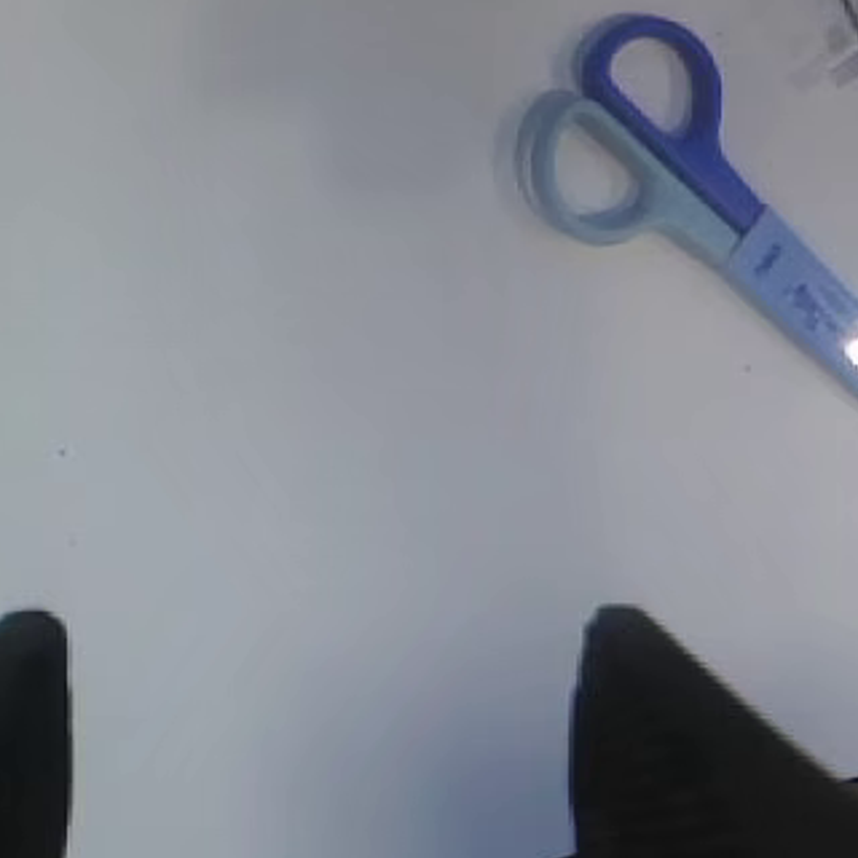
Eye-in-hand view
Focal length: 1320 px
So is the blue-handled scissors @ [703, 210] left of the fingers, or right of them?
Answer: right
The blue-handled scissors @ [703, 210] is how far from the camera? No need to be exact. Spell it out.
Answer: two hundred seventy-six millimetres
